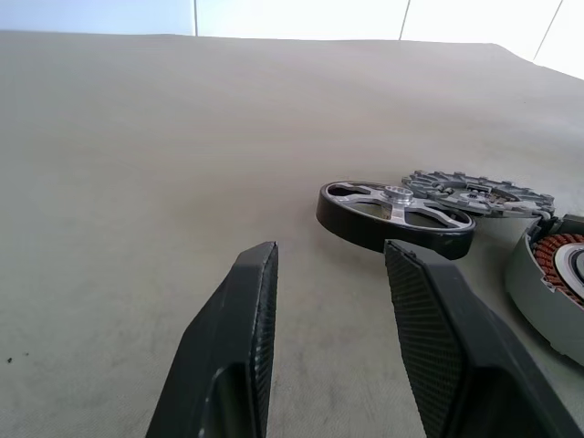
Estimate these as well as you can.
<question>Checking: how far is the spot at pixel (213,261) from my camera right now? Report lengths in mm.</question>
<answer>166 millimeters.</answer>
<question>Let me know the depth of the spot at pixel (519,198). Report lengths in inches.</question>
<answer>8.0 inches.</answer>
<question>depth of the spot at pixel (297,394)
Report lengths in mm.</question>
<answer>120 millimeters.</answer>
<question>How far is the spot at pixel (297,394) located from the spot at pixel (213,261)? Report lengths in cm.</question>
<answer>7.2 centimeters.</answer>
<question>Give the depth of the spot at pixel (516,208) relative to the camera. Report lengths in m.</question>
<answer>0.193 meters.</answer>
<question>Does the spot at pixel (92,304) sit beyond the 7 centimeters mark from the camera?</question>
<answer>Yes.</answer>
